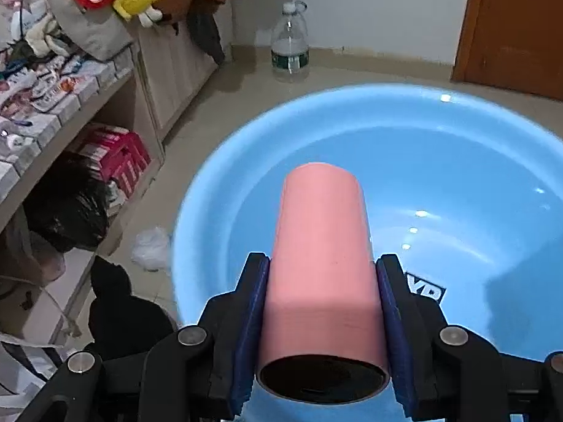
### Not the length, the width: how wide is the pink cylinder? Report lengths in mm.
32 millimetres

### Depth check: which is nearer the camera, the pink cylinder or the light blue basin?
The pink cylinder

